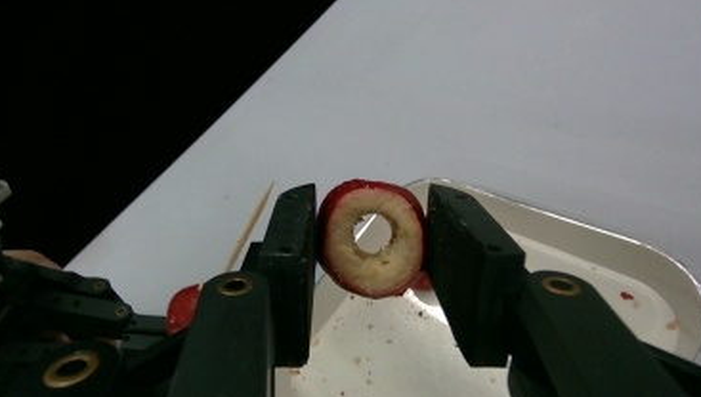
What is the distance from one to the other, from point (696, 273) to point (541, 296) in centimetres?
14.1

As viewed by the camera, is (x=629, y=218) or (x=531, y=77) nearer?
(x=629, y=218)

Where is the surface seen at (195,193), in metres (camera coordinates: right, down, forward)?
(-0.158, -0.005, 0.418)

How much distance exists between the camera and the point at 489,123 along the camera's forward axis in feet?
0.880

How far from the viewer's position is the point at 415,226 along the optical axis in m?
0.087

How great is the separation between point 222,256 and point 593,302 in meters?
0.296

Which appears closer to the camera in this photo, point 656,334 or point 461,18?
point 656,334

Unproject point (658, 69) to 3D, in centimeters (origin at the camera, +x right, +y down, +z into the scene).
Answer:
(16.7, -7.0, 22.9)

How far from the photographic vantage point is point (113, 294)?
0.215m

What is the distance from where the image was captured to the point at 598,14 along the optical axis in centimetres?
28.0

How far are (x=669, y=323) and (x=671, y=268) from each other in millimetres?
21

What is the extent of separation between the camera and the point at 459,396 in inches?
6.85

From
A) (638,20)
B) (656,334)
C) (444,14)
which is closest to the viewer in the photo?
(656,334)

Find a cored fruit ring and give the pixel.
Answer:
[371,239]

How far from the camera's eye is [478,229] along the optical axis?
0.254 feet

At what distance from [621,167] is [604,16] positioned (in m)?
0.133

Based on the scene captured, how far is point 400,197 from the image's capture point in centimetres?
8.7

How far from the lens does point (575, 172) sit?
21.5cm
